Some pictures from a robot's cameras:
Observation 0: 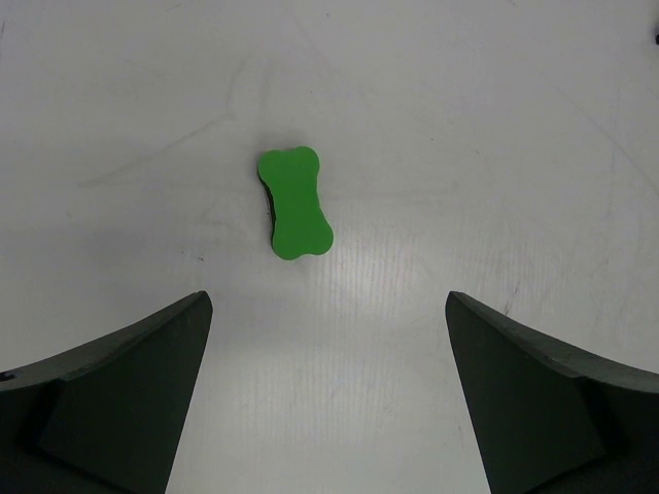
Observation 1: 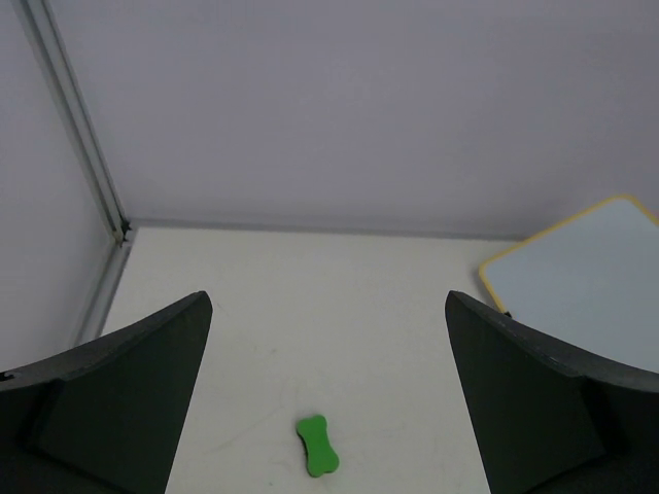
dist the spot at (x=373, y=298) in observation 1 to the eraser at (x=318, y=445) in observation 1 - 0.272 m
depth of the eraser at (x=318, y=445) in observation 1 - 0.521 m
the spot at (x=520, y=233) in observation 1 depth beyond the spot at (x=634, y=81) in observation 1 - 0.239 m
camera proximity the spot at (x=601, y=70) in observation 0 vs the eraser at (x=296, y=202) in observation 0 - the eraser at (x=296, y=202) in observation 0
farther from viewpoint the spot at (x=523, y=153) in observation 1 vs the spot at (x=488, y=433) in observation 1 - the spot at (x=523, y=153) in observation 1
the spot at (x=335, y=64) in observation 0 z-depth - 0.283 m
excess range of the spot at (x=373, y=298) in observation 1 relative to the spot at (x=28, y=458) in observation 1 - 0.650 m
